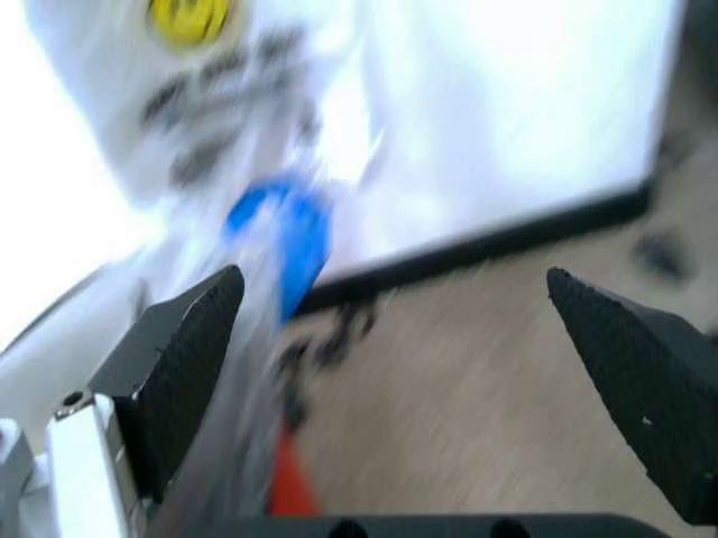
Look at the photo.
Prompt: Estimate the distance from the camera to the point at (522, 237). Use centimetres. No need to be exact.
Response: 54 centimeters

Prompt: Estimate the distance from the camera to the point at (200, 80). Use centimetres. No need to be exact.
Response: 41 centimeters

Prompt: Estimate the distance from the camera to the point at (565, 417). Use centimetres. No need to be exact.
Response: 40 centimeters

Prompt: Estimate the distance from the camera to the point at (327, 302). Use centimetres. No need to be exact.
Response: 60 centimeters

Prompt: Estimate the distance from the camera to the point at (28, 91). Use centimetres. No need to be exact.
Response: 44 centimeters

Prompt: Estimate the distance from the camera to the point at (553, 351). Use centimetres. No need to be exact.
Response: 45 centimeters

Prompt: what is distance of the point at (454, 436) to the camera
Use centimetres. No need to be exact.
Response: 43 centimeters

